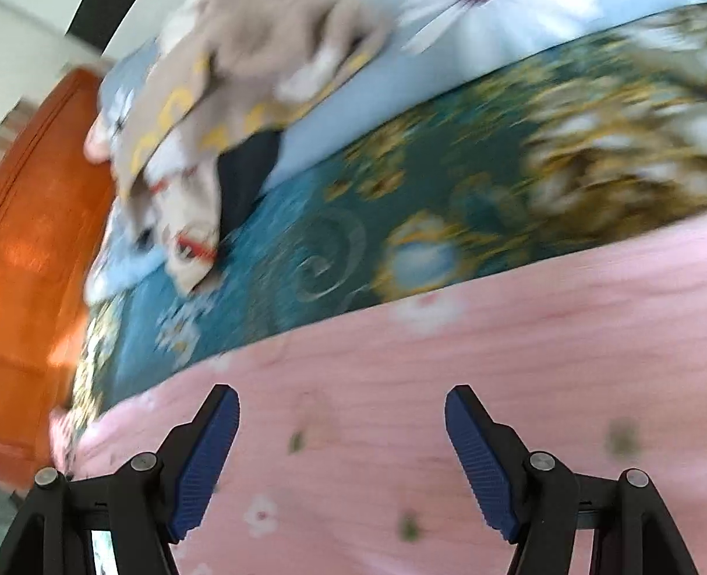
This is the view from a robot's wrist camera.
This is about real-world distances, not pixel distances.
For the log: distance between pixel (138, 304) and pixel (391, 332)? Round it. About 0.63 metres.
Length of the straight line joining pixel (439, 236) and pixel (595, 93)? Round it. It comes to 0.17 metres.
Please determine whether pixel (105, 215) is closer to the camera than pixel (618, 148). No
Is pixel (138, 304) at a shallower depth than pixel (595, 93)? No
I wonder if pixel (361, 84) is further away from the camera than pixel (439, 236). Yes
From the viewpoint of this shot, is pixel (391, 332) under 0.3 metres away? Yes
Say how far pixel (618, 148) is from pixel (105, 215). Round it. Around 1.44 metres, point to point.
